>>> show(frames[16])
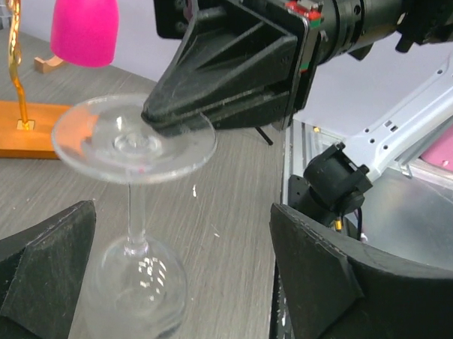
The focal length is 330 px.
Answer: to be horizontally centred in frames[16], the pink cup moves right.
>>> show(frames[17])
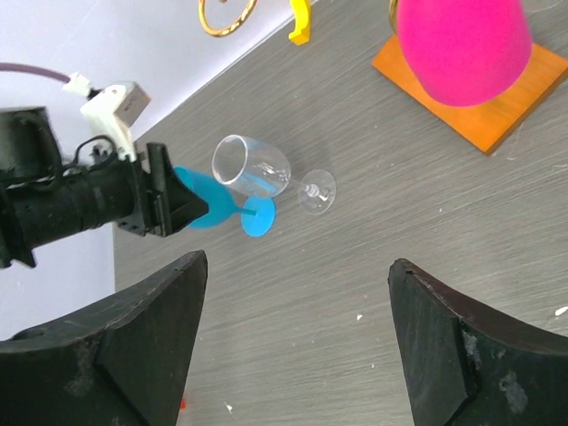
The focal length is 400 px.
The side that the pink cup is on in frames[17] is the right.
